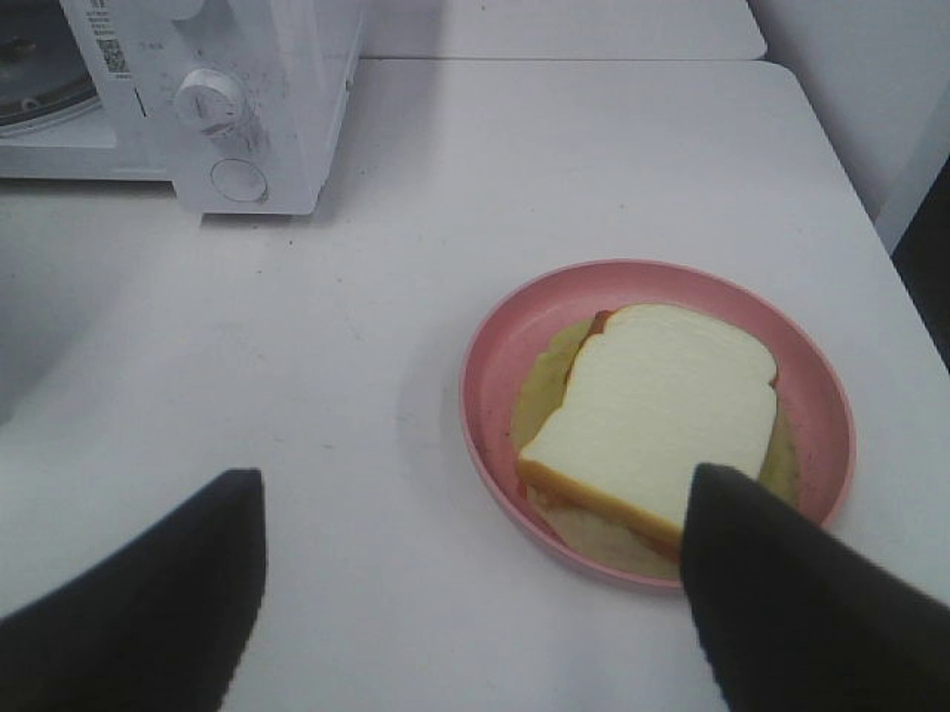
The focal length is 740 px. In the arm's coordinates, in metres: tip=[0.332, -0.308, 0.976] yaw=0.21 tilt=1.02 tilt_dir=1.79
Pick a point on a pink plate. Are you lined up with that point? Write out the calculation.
Pink plate: at (499, 362)
Where the gripper would land, going straight down: below the image
Gap right in the image ≈ 0.020 m
Gap up in the image ≈ 0.200 m
Image right, in the arm's axes = (cos(yaw), sin(yaw)) = (cos(0.21), sin(0.21)) = (0.978, 0.208)
Image up, in the arm's axes = (-sin(yaw), cos(yaw)) = (-0.208, 0.978)
Move = gap right × image right + gap up × image up = 0.020 × (0.978, 0.208) + 0.200 × (-0.208, 0.978) = (-0.022, 0.200) m
Goal = tip + move = (0.332, -0.308) + (-0.022, 0.200) = (0.310, -0.108) m
Length of the move = √((-0.022)² + 0.200²) = 0.201 m
Lined up (within 0.02 m)? 0.201 ≥ 0.02, so no
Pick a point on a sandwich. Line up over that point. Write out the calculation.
Sandwich: at (653, 408)
Where the gripper would land, going straight down: below the image
Gap right in the image ≈ 0.093 m
Gap up in the image ≈ 0.144 m
Image right, in the arm's axes = (cos(yaw), sin(yaw)) = (cos(0.21), sin(0.21)) = (0.978, 0.208)
Image up, in the arm's axes = (-sin(yaw), cos(yaw)) = (-0.208, 0.978)
Move = gap right × image right + gap up × image up = 0.093 × (0.978, 0.208) + 0.144 × (-0.208, 0.978) = (0.061, 0.160) m
Goal = tip + move = (0.332, -0.308) + (0.061, 0.160) = (0.393, -0.148) m
Length of the move = √(0.061² + 0.160²) = 0.171 m
Lined up before the move (within 0.02 m)? 0.171 ≥ 0.02, so no
